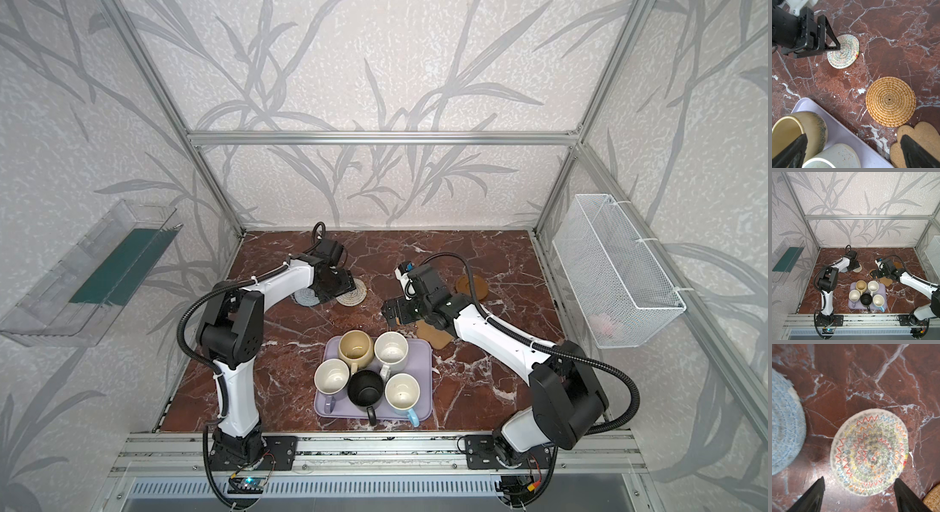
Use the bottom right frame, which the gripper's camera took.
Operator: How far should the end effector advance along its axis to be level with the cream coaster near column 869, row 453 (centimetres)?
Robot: The gripper's remaining advance to be level with the cream coaster near column 869, row 453 is 3.3 cm.
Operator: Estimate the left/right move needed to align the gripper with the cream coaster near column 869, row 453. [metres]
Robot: The left-right offset of the cream coaster near column 869, row 453 with respect to the end effector is 0.014 m to the right.
